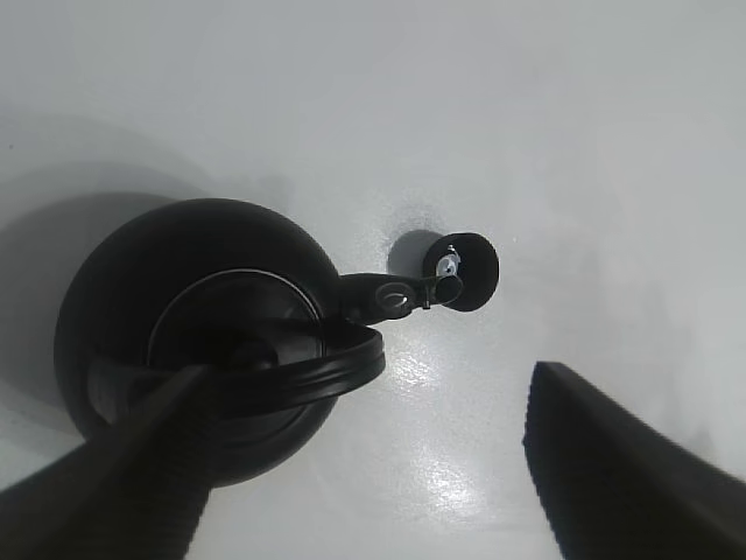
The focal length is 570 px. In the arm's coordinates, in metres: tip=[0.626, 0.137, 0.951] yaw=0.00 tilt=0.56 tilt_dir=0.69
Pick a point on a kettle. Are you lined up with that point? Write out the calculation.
Kettle: at (187, 337)
Where the gripper would land: (234, 330)
Gap right in the picture ≈ -0.017 m
Gap up in the picture ≈ -0.002 m
Picture right, in the arm's axes = (cos(yaw), sin(yaw)) = (cos(0.00), sin(0.00)) = (1.000, 0.000)
Picture up, in the arm's axes = (-sin(yaw), cos(yaw)) = (0.000, 1.000)
Move = gap right × picture right + gap up × picture up = -0.017 × (1.000, 0.000) + (-0.002) × (0.000, 1.000) = (-0.017, -0.002) m
New position = tip + move = (0.626, 0.137) + (-0.017, -0.002) = (0.609, 0.135) m
Length of the move = √((-0.017)² + (-0.002)²) = 0.017 m
Lined up (within 0.02 m)? 0.017 < 0.02, so yes
